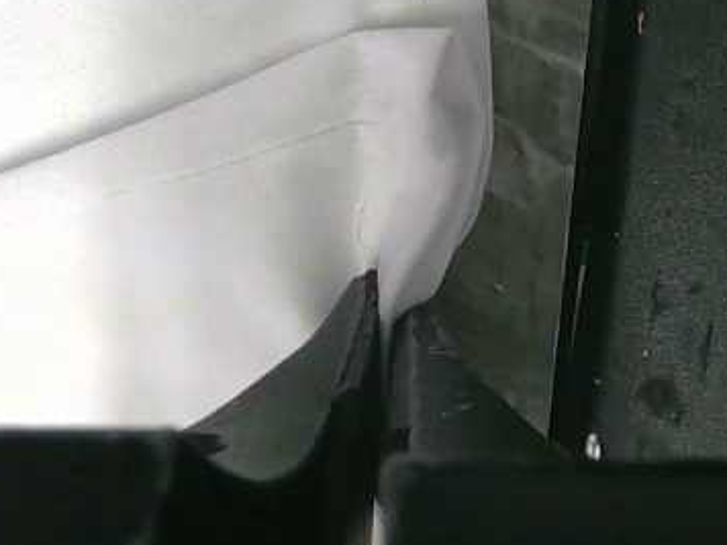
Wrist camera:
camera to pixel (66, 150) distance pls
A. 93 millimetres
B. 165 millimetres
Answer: B
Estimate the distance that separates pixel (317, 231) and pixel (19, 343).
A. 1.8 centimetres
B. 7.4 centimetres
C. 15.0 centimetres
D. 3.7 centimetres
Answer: B
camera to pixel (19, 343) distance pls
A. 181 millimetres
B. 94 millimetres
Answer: A
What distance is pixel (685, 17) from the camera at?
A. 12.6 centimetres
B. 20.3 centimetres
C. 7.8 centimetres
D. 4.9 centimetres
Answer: A
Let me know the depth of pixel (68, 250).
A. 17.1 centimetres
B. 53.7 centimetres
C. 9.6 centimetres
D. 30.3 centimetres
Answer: A
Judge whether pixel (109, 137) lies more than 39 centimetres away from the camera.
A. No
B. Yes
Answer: A
